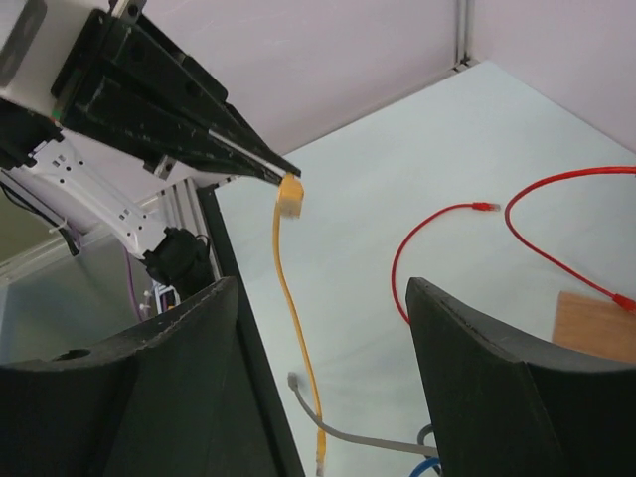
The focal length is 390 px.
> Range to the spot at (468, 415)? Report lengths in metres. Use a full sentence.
The spot at (468, 415) has a depth from the camera of 0.099 m.
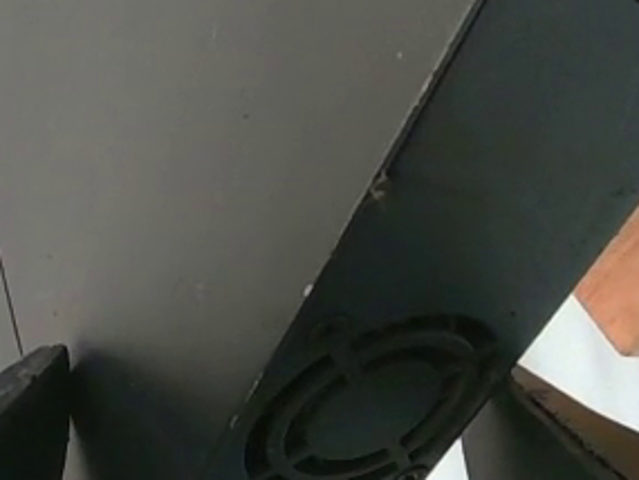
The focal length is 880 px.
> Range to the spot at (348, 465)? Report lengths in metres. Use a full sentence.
The spot at (348, 465) has a depth from the camera of 0.128 m.
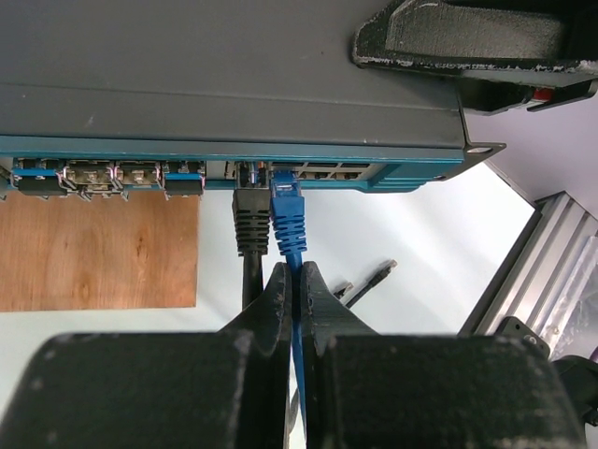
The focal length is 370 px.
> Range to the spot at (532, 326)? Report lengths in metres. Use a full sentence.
The spot at (532, 326) has a depth from the camera of 0.471 m.
